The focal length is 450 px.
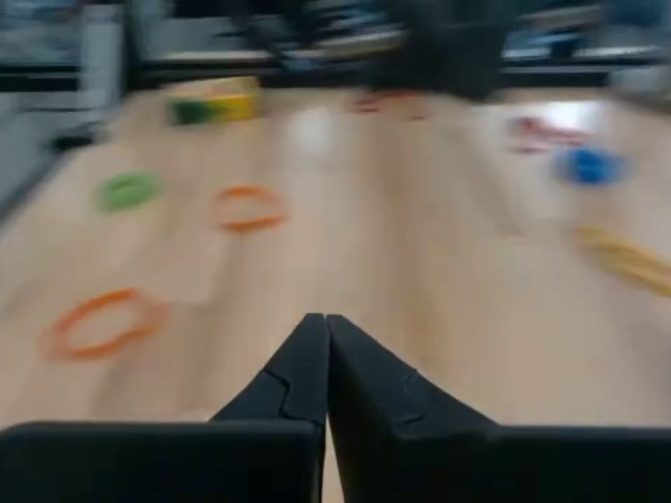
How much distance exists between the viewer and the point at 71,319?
27.2 cm

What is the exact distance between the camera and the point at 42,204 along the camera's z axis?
1.230 ft

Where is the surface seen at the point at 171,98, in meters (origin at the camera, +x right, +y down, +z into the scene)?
(-0.191, -0.178, 0.506)

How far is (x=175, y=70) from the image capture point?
0.626 m

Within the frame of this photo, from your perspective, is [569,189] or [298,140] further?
[298,140]

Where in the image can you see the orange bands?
(104, 322)

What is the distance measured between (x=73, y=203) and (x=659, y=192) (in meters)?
0.509

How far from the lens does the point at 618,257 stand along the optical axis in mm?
339

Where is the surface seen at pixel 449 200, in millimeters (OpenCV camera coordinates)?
(95, -43, 395)

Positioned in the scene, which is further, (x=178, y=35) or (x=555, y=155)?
(x=178, y=35)

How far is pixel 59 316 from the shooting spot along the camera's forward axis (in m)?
0.273

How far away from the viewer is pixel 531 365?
261mm

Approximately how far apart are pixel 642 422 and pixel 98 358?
0.289 metres

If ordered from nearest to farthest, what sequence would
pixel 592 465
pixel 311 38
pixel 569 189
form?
1. pixel 592 465
2. pixel 569 189
3. pixel 311 38

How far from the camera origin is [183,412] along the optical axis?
22.5 cm

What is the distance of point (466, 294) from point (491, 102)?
36.3 centimetres

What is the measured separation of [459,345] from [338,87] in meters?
0.449

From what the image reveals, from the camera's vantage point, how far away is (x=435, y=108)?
0.561 m
